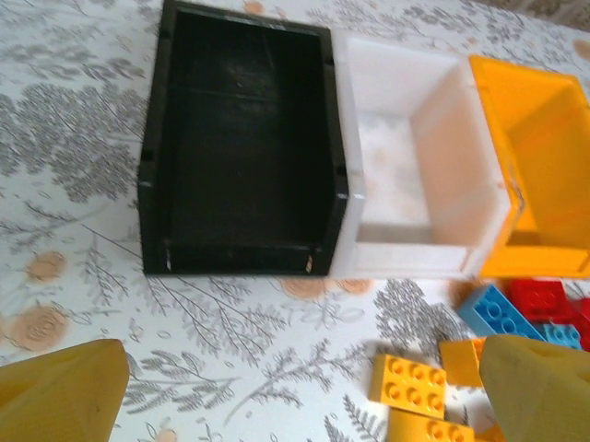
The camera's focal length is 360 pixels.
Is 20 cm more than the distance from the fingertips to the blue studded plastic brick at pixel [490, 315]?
no
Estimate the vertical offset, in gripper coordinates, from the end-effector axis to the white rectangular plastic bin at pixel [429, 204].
down 5.6 cm
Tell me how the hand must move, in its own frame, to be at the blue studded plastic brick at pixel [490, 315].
right 14.8 cm, down 11.5 cm, forward 14.9 cm
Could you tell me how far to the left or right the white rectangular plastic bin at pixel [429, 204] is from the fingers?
right 11.6 cm
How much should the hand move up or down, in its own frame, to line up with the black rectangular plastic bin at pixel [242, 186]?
down 2.8 cm
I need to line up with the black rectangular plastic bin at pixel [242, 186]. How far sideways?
left 4.6 cm
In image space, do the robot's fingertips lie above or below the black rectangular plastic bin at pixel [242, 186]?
below
